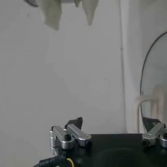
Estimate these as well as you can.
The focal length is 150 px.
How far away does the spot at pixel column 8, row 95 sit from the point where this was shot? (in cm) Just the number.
59.2
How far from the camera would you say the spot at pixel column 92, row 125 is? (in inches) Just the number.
24.0
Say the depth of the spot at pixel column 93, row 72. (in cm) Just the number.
57.3
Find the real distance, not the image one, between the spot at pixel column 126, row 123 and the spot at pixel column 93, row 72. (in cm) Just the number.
24.0
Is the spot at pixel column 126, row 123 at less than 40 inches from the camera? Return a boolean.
True
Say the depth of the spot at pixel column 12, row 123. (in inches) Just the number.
24.1
